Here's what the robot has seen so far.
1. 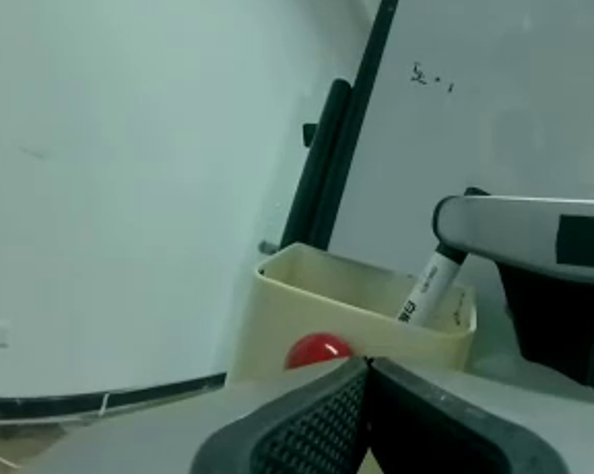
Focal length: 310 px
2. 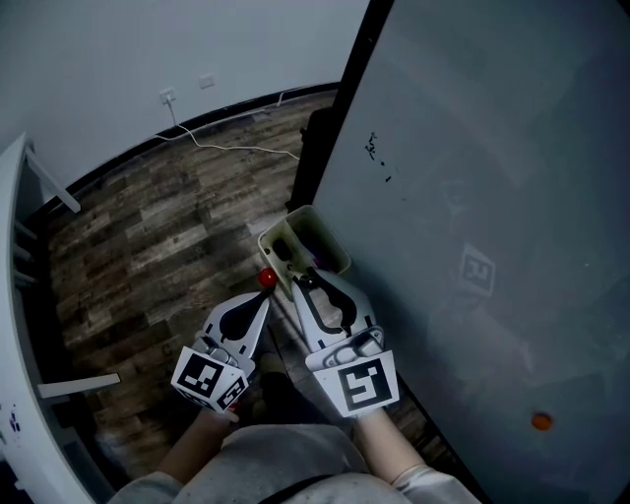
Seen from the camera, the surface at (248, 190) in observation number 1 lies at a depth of 182.9 cm.
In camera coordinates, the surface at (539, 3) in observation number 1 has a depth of 21.7 cm.
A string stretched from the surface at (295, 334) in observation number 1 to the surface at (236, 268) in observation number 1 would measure 175.2 cm.
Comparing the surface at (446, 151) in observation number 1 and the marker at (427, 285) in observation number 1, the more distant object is the surface at (446, 151) in observation number 1.
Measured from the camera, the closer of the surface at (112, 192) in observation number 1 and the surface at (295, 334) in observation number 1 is the surface at (295, 334) in observation number 1.
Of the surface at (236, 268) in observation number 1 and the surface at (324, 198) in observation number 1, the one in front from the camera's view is the surface at (324, 198) in observation number 1.
